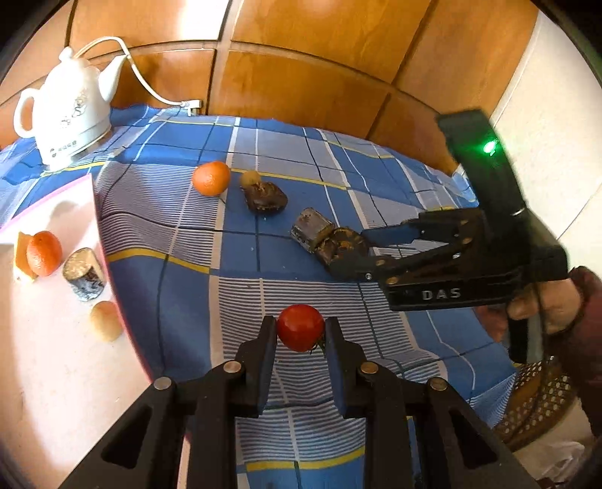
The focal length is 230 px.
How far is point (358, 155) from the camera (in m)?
0.42
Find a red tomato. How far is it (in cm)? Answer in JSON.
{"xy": [300, 333], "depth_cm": 10.9}
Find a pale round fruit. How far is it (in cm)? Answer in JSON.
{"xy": [106, 320], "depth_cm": 10.5}
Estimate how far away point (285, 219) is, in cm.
24.3
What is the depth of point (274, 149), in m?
0.34
